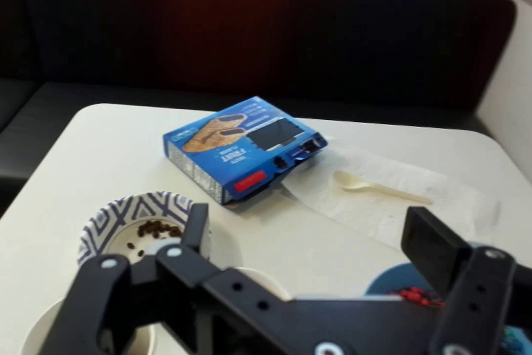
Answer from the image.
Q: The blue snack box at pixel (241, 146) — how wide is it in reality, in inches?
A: 8.0
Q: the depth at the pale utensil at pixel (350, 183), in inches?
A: 21.0
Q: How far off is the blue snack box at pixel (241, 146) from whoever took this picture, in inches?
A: 20.6
